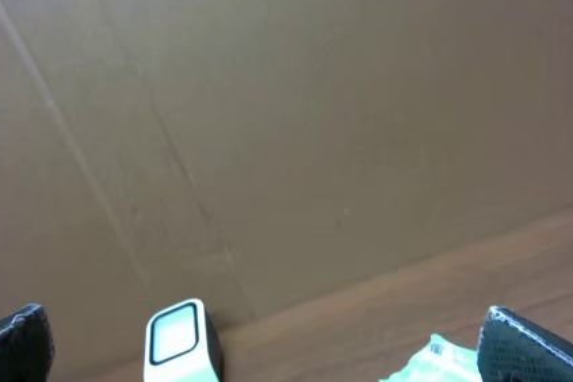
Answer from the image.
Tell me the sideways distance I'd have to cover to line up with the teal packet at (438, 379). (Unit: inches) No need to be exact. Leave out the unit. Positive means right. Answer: 6
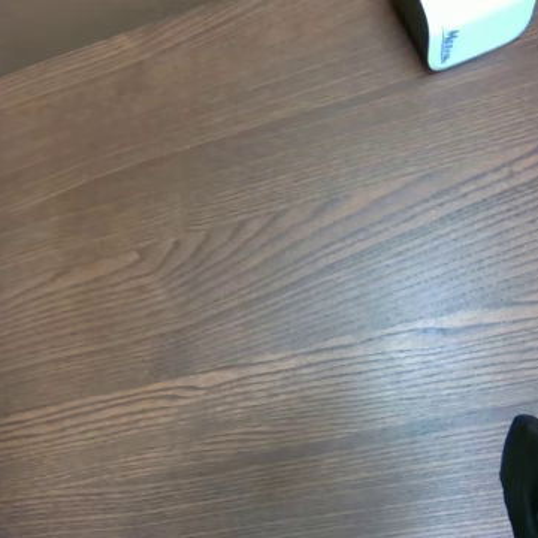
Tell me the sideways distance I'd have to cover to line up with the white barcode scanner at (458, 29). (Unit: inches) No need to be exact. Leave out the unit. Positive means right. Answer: 7
